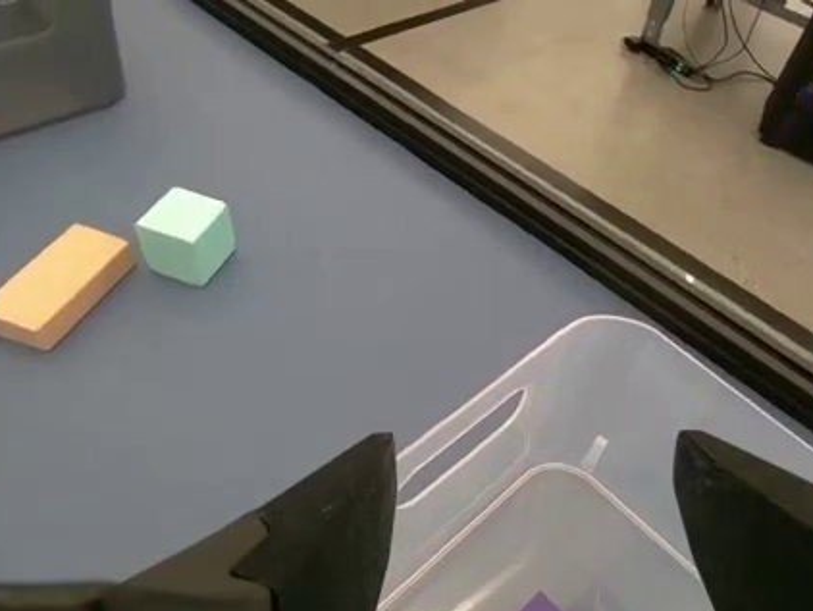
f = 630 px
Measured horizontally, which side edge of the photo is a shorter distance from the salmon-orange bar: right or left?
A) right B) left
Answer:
B) left
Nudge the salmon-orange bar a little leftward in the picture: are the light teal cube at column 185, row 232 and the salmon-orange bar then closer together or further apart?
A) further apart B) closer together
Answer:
A) further apart
